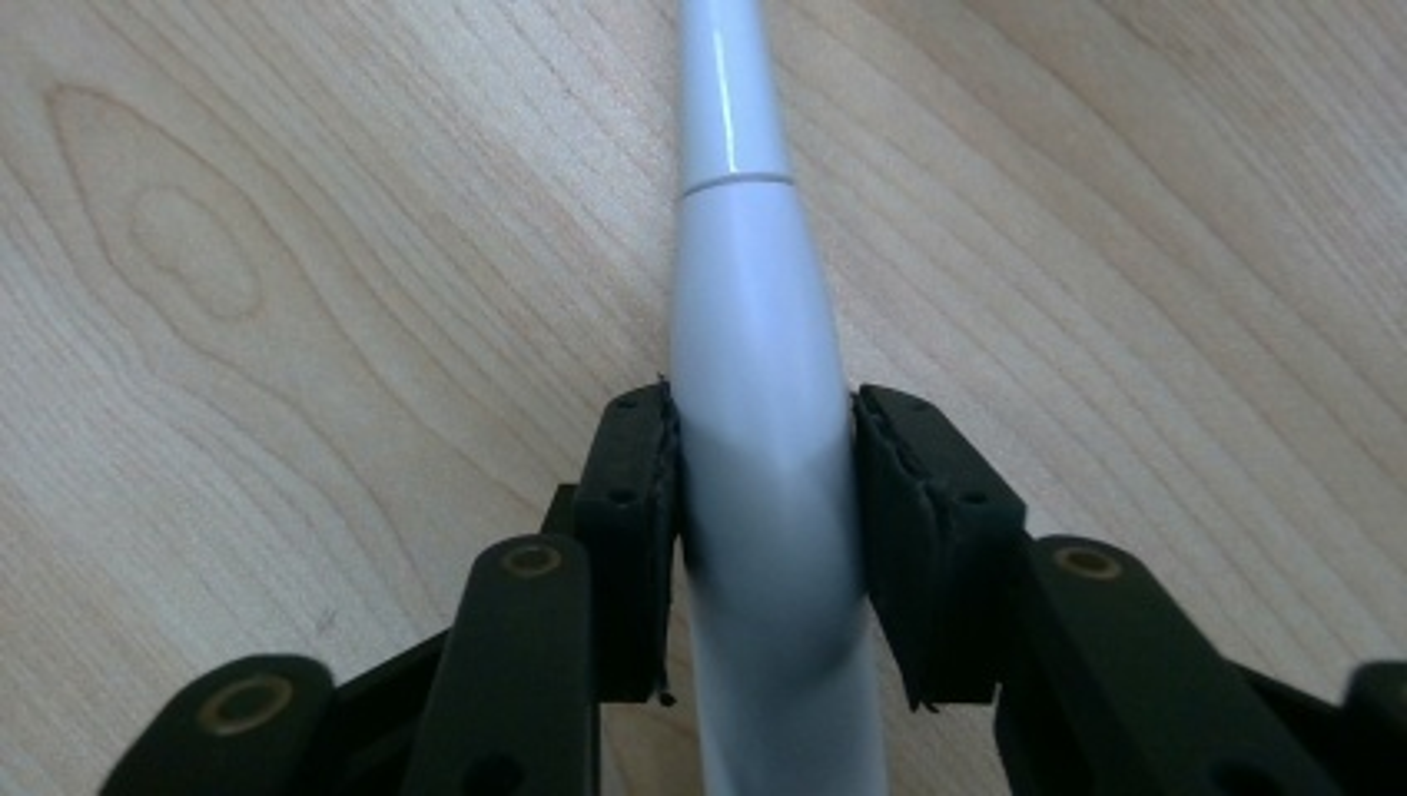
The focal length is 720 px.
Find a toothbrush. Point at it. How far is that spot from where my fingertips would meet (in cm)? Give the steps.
Where the fingertips would meet: at (759, 439), depth ≈ 11.2 cm
Toothbrush: at (754, 383), depth ≈ 8.5 cm
Forward = object depth − fingertip depth = 8.5 − 11.2 = -2.7 cm
Right of the fingertips ≈ -0.3 cm
Down from the fingertips ≈ -0.8 cm
Total distance = √(forward² + right² + down²) = √((-2.7)² + (-0.3)² + (-0.8)²) = 2.8 cm
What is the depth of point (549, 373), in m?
0.112
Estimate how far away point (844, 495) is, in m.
0.088
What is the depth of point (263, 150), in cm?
11.0
